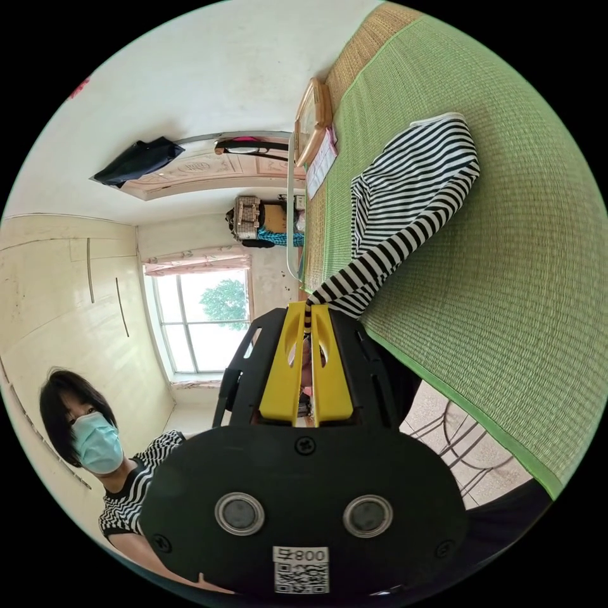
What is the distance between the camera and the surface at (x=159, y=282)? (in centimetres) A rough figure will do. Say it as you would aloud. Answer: two hundred ninety-nine centimetres
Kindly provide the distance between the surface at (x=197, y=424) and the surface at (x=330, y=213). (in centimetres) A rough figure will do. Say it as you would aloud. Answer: four hundred ninety-two centimetres
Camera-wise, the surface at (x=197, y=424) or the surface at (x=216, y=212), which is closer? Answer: the surface at (x=216, y=212)
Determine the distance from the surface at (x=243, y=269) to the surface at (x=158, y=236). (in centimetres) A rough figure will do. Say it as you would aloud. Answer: one hundred ninety centimetres
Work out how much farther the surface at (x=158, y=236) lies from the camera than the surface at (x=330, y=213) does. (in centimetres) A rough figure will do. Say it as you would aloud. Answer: one hundred eighty-seven centimetres
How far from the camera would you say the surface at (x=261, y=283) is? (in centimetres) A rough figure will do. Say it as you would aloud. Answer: three hundred thirty-three centimetres
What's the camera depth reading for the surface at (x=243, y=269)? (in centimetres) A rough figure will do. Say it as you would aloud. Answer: three hundred twenty-two centimetres
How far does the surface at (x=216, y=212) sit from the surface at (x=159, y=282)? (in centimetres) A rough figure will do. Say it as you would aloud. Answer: one hundred ninety-six centimetres
